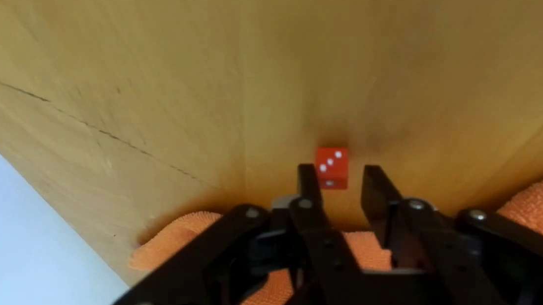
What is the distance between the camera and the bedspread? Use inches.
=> I don't see the bedspread anywhere in the frame.
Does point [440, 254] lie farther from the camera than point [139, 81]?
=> No
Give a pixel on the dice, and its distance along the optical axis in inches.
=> [332, 163], 6.6 inches
